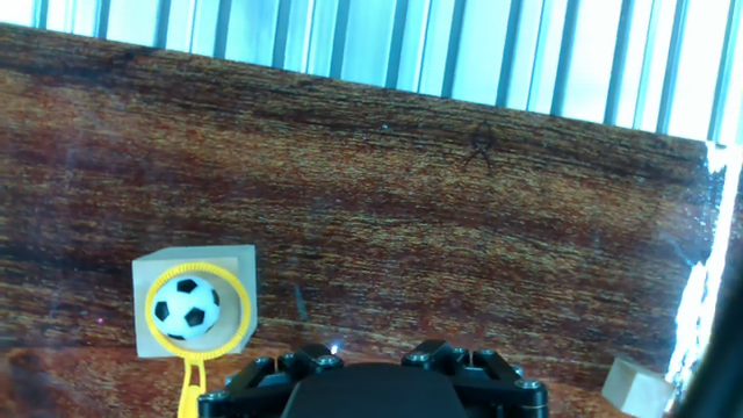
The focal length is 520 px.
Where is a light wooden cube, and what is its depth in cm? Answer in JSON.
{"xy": [233, 257], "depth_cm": 31.3}
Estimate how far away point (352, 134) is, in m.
0.368
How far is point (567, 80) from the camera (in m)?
0.375
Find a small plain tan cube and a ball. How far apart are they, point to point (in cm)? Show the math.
Small plain tan cube: pixel (639, 393), depth ≈ 36.2 cm
Ball: pixel (187, 297), depth ≈ 28.1 cm
Difference across the image ≈ 29.2 cm
Depth difference = 36.2 - 28.1 = 8.1 cm
Total distance = √(difference across the image² + depth difference²) = √(29.2² + 8.1²) = 30.3 cm
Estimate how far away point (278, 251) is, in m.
0.372
